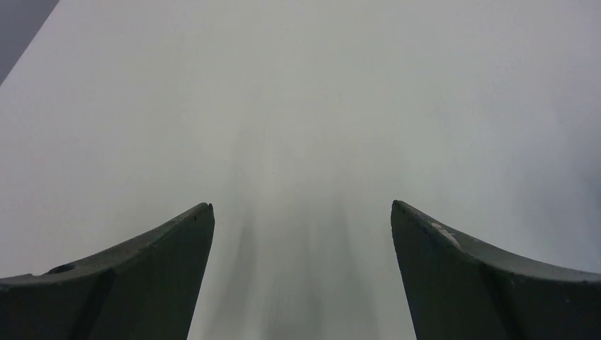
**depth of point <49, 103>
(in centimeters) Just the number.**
25.1

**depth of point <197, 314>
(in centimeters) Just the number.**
18.2

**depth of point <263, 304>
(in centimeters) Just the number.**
18.5

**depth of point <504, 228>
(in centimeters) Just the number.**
20.5

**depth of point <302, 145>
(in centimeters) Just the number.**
23.6

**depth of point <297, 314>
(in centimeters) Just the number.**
18.3

